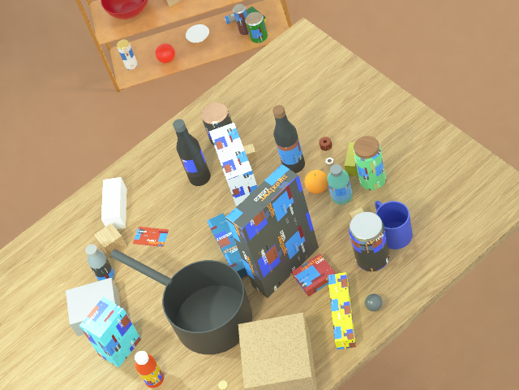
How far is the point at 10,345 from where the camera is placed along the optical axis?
112.74 inches

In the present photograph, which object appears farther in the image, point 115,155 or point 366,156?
point 115,155

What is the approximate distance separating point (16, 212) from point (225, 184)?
1569 mm

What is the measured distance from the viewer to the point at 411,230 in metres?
2.799

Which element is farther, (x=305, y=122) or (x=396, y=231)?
(x=305, y=122)

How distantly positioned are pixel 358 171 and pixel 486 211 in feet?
1.100

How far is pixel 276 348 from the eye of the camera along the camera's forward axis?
260.6 cm

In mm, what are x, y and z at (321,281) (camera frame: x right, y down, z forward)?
(151, 210, 2763)

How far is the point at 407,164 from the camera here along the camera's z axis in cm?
295.0

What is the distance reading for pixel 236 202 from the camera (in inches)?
113.15

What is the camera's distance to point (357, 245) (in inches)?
106.31

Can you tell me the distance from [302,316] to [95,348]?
521 millimetres

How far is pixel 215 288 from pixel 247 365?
0.302 m

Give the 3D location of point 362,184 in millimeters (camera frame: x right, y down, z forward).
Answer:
(264, -28, 2918)

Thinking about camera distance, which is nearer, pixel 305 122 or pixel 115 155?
pixel 305 122

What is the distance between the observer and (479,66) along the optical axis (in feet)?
14.187

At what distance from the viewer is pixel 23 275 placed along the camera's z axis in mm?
2983
